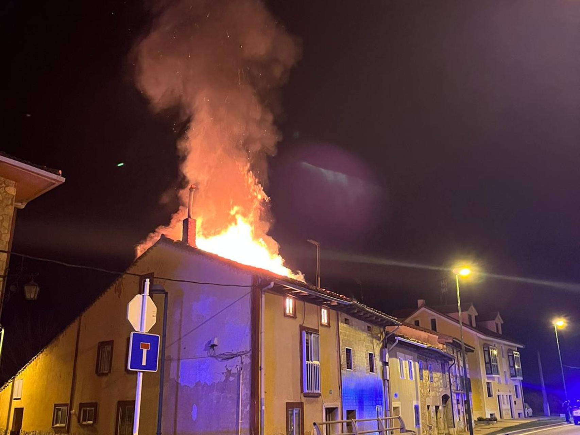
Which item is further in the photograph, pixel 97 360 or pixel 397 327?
pixel 397 327

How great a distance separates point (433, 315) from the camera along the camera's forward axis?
171 feet

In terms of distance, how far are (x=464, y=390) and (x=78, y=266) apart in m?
36.0

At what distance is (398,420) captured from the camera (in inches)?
997

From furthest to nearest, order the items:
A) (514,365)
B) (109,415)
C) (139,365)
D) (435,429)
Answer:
1. (514,365)
2. (435,429)
3. (109,415)
4. (139,365)

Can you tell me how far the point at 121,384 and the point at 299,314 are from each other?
8.15 meters

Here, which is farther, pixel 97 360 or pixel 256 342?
pixel 97 360

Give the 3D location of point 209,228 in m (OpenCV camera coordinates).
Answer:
(-4.29, 0.57, 26.66)

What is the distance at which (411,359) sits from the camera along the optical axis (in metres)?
29.9

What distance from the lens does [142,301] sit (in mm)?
8266

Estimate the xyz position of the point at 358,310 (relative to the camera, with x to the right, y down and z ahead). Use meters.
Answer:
(3.20, 4.36, 23.28)

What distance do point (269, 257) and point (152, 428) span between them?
400 inches

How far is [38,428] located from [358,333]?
16.1 m

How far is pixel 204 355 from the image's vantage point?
18656 millimetres

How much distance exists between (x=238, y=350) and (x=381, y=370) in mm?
10640

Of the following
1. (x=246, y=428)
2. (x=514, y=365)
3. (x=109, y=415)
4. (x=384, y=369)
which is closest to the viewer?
(x=246, y=428)

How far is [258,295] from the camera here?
18109mm

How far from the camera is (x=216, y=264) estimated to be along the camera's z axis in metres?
19.5

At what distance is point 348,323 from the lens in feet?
76.7

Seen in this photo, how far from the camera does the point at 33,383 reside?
25406mm

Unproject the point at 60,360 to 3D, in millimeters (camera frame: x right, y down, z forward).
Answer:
(-11304, 7026, 24469)

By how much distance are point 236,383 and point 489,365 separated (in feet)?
132

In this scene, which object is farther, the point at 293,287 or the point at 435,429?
the point at 435,429
